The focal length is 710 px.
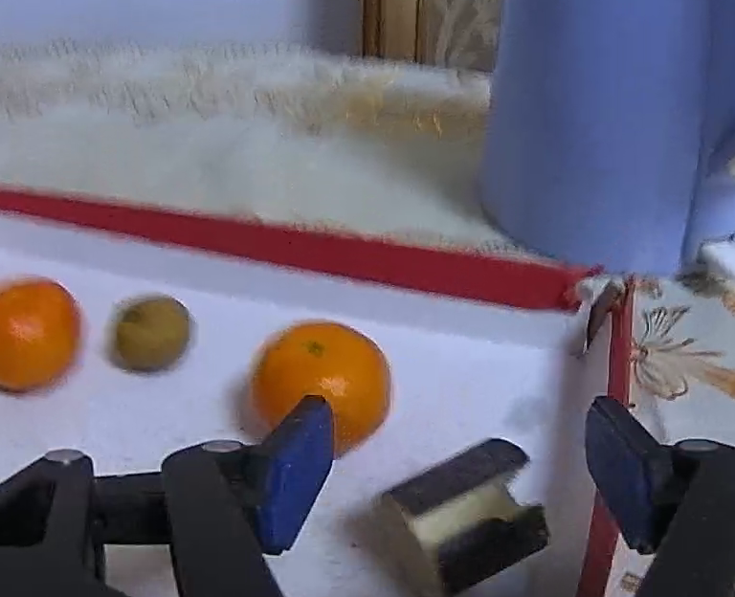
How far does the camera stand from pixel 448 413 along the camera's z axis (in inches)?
9.59

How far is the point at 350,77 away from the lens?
56.4 cm

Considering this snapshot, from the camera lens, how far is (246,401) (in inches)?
9.88

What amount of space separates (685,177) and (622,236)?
0.041 m

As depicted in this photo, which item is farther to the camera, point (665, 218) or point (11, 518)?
point (665, 218)

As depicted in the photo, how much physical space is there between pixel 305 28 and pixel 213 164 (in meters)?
0.569

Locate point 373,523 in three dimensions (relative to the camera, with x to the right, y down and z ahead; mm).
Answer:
(1, 68, 207)

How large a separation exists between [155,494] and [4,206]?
0.957 ft

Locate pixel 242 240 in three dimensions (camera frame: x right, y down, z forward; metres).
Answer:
(-0.052, -0.023, 0.293)

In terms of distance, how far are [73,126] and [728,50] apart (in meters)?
0.432

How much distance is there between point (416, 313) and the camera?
0.278 meters

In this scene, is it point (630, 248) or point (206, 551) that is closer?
point (206, 551)

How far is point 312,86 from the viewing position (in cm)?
54.9

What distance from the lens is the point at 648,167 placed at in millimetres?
292

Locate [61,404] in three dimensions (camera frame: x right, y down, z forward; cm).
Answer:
(-11.5, 4.1, 24.9)

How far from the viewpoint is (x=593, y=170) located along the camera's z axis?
0.992 ft

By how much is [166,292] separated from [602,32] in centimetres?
21.8

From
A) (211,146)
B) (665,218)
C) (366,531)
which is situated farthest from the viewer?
(211,146)

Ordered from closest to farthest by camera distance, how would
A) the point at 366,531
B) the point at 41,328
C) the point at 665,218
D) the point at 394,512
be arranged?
1. the point at 394,512
2. the point at 366,531
3. the point at 41,328
4. the point at 665,218

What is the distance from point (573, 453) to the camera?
0.219 meters

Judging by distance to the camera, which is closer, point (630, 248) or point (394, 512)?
point (394, 512)

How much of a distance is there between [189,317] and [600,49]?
0.199 meters

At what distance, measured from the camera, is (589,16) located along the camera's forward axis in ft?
0.898
